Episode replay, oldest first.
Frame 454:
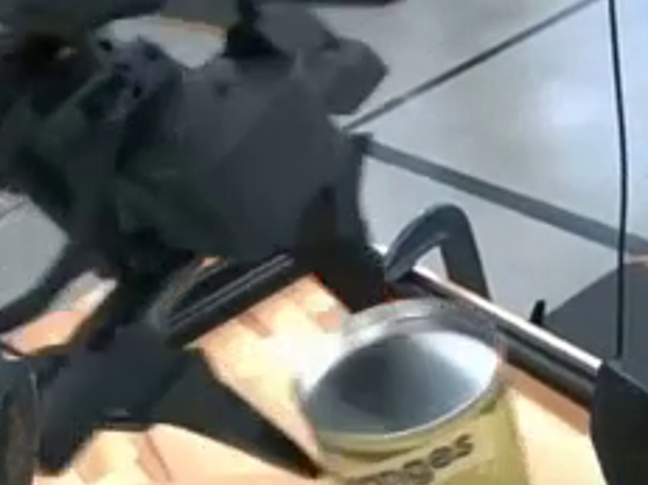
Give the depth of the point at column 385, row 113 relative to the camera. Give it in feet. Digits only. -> 10.9
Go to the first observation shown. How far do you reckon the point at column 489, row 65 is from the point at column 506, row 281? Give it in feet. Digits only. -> 4.6
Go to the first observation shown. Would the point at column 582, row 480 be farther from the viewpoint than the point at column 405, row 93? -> no
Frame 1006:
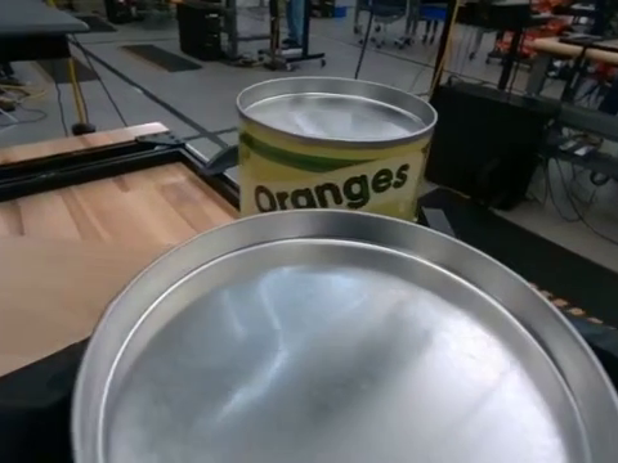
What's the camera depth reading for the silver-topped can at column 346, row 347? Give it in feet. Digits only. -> 0.3
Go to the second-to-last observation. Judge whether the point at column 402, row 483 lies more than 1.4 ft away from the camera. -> no
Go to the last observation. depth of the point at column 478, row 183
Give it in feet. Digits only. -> 7.4
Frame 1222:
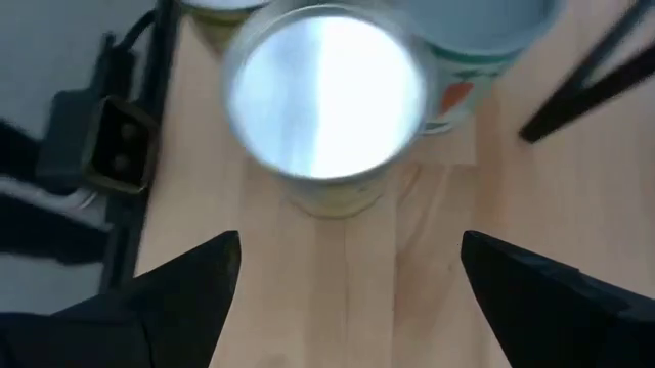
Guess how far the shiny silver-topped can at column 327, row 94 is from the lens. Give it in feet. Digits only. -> 0.4
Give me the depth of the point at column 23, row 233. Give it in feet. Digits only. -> 0.7
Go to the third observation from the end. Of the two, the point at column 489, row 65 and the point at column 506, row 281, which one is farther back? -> point at column 489, row 65
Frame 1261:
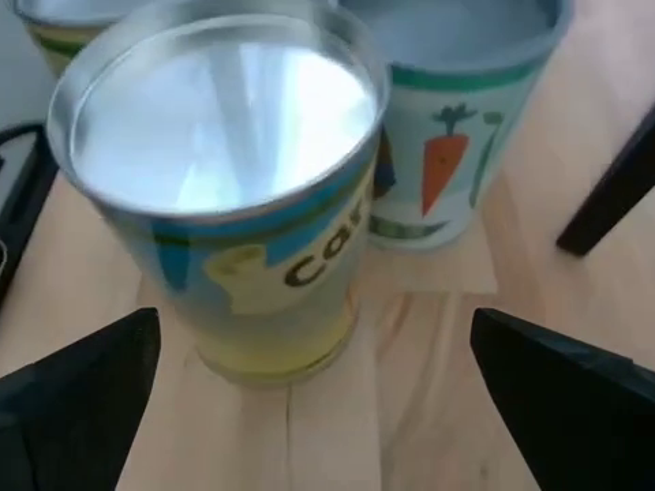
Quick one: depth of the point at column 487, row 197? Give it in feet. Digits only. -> 0.7
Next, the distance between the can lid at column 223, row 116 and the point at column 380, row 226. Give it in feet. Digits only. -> 0.3
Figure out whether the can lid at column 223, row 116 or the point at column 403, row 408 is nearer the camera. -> can lid at column 223, row 116
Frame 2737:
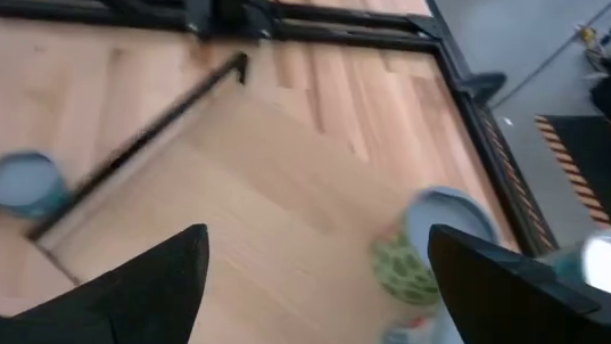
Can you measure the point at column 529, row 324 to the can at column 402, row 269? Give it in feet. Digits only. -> 0.5
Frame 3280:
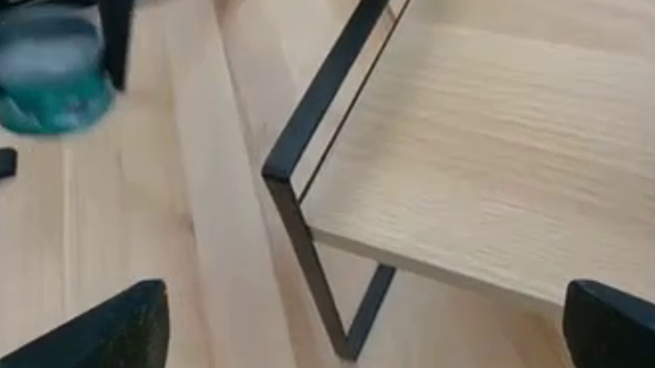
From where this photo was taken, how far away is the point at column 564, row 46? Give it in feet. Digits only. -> 0.9
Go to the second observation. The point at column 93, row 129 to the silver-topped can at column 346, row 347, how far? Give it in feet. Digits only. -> 4.4
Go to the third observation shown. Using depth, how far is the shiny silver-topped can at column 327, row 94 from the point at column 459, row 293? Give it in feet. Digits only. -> 0.5
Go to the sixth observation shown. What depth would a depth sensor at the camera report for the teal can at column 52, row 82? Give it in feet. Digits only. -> 1.0
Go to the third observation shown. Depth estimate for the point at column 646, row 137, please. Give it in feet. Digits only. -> 0.7
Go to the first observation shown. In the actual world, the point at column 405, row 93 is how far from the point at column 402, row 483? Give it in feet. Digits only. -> 10.4
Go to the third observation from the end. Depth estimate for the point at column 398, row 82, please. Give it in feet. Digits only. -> 0.4
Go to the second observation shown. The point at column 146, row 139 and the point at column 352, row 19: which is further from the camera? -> point at column 352, row 19
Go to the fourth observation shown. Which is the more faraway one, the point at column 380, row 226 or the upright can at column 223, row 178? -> point at column 380, row 226
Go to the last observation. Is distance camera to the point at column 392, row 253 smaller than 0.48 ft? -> no
